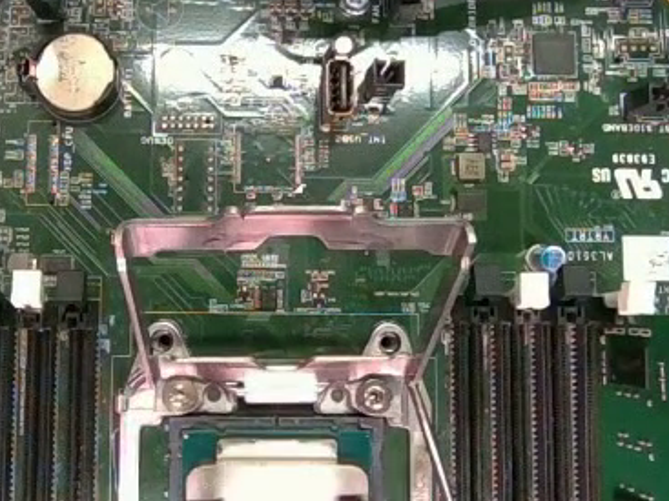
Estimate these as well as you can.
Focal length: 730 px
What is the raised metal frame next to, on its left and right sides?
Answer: It is next to the long dark memory slots on both sides.
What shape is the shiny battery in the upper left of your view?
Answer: The battery is round, like a coin.
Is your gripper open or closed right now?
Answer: I can't tell, because no gripper is visible in this view.
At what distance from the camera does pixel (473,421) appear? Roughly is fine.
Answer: About 182 mm
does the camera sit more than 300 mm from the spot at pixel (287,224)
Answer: No
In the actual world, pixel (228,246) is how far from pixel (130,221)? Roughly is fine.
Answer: About 25 mm
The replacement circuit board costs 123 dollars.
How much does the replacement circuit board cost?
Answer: 123 dollars
